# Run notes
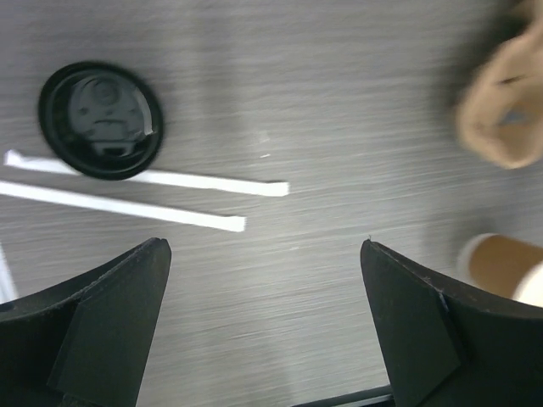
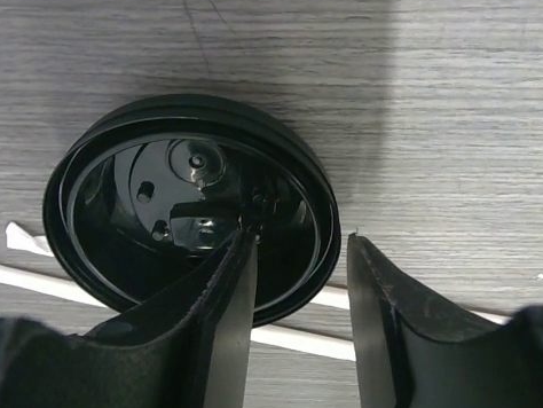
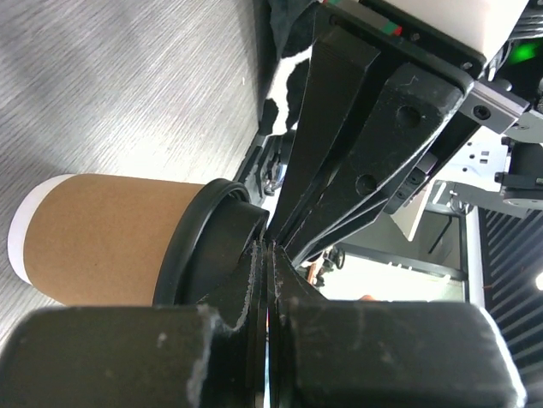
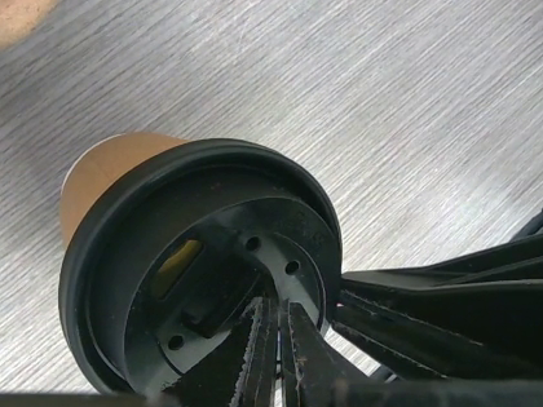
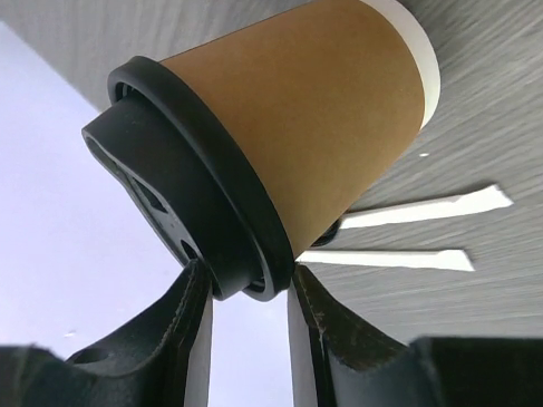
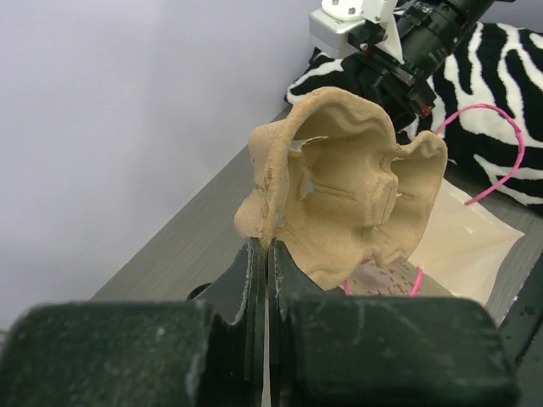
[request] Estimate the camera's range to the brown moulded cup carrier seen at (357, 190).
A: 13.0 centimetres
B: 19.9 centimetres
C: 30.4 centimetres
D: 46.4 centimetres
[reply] B
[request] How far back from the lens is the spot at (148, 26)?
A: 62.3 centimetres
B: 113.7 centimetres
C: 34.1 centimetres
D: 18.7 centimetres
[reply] A
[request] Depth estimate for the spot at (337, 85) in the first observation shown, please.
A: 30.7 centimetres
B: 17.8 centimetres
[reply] A
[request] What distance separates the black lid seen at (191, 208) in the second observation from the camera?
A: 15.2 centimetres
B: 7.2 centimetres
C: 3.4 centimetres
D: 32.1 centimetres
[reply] A
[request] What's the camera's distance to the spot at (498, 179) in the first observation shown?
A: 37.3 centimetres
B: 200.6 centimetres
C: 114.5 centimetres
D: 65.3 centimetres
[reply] A
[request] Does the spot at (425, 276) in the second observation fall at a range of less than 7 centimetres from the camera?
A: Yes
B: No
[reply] B
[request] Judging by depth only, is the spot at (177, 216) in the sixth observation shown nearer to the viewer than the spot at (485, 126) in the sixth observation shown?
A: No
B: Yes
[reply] A
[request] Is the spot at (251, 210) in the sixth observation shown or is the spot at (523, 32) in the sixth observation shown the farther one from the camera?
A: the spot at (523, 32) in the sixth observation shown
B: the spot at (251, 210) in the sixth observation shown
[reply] A
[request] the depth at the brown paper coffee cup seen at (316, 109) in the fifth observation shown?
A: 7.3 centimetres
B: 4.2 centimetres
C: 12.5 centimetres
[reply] C
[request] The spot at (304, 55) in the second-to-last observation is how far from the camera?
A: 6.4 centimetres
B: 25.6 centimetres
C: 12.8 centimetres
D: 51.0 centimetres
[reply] C
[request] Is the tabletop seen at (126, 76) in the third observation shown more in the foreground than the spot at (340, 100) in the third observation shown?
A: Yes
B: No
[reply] B
